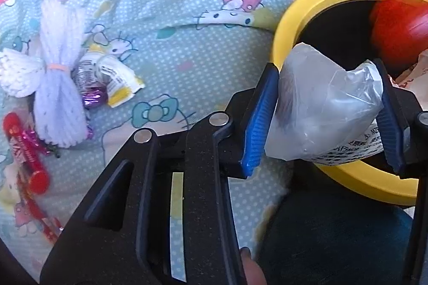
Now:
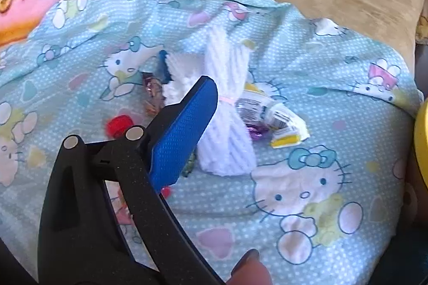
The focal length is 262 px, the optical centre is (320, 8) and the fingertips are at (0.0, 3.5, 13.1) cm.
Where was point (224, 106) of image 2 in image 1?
[54, 73]
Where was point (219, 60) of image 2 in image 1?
[49, 29]
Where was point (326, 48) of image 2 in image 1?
out of view
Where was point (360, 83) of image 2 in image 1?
[209, 12]
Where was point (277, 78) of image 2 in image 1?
[123, 30]
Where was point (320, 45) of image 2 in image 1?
out of view
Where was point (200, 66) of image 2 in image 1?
[40, 40]
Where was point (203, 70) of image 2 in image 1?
[40, 43]
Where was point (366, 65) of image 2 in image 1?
out of view
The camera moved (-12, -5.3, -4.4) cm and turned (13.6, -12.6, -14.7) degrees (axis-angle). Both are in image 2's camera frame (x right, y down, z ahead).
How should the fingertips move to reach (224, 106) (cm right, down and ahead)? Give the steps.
In image 1: (54, 73)
Lens distortion: too large to triangulate
Depth by eye: about 20.9 cm
Right of the camera: about -8.4 cm
Down from the camera: about 8.7 cm
Offset = (right, down, depth) - fingertips = (-8.4, 8.7, 20.9) - (0.0, 3.5, 13.1) = (-8.4, 5.2, 7.8) cm
Would the fingertips close on that exact spot? no
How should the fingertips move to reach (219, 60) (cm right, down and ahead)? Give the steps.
In image 1: (49, 29)
Lens distortion: too large to triangulate
Depth by eye: about 23.5 cm
Right of the camera: about -9.7 cm
Down from the camera: about 5.1 cm
Offset = (right, down, depth) - fingertips = (-9.7, 5.1, 23.5) - (0.0, 3.5, 13.1) = (-9.7, 1.6, 10.4) cm
Would the fingertips close on that exact spot? no
